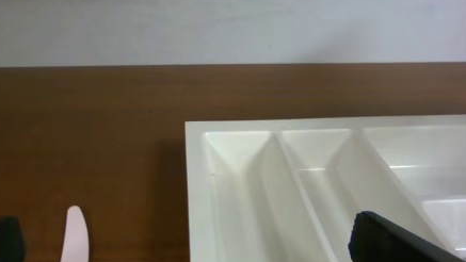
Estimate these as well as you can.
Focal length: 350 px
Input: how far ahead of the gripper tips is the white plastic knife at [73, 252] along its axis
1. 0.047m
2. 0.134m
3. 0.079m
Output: 2
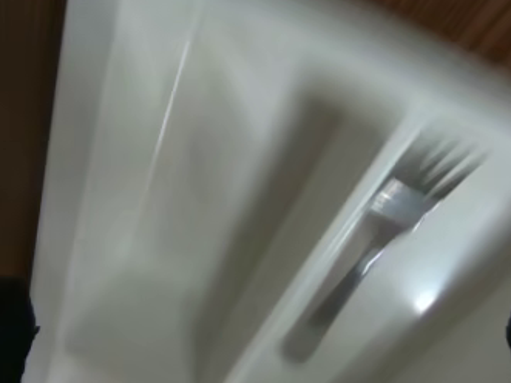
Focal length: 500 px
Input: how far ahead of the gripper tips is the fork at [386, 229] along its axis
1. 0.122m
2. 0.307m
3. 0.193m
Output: 1
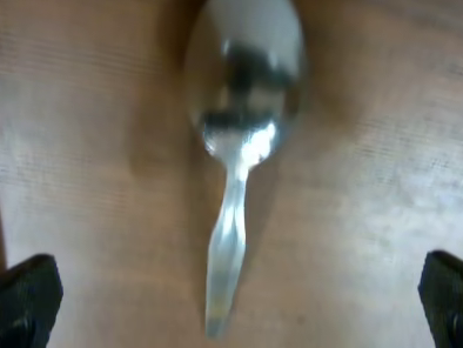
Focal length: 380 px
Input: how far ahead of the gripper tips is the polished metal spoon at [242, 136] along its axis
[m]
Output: 0.006m
